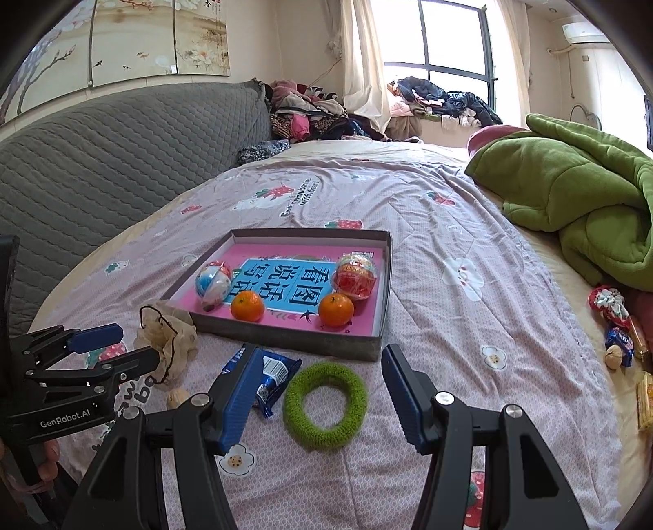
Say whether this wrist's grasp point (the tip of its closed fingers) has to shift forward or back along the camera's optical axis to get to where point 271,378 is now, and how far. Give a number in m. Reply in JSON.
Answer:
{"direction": "forward", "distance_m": 0.074}

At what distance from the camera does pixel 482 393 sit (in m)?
0.186

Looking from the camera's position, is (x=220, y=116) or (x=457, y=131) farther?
(x=457, y=131)

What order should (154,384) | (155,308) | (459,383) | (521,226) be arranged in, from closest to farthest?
(459,383) → (154,384) → (155,308) → (521,226)

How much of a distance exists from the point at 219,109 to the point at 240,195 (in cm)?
88.5

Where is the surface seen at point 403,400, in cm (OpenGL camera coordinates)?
(2.9, -4.2, -8.2)

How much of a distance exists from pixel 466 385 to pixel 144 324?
0.364 meters

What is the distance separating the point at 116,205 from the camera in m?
0.621

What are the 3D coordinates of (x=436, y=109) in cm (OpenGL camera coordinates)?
(121.3, 190.7, -202.7)

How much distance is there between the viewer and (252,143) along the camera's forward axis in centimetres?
137.8

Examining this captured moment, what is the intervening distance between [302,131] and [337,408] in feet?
6.183

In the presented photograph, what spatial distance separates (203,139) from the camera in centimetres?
99.8

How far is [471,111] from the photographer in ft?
6.081

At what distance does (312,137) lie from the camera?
167.5 centimetres

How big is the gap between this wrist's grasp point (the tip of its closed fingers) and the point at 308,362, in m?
0.121

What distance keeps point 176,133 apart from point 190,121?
0.423 feet

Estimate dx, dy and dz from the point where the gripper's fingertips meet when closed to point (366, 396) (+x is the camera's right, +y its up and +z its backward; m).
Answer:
(0.034, -0.057, -0.063)

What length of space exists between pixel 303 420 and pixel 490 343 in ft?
0.681

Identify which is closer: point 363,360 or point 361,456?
point 361,456

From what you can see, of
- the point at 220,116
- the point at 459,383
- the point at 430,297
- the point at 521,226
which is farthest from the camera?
the point at 220,116

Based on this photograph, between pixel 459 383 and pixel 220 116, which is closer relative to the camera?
pixel 459 383

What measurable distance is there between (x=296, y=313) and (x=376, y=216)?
0.303 metres

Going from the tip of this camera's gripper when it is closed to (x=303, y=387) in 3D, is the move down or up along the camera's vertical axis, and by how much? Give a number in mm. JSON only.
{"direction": "down", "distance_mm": 53}

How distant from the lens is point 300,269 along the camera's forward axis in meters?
0.374

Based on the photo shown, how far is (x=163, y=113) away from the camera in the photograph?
73.9 cm

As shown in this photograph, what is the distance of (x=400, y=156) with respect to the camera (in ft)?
3.348

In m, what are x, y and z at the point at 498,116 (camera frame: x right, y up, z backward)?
(2.040, 1.981, -1.885)
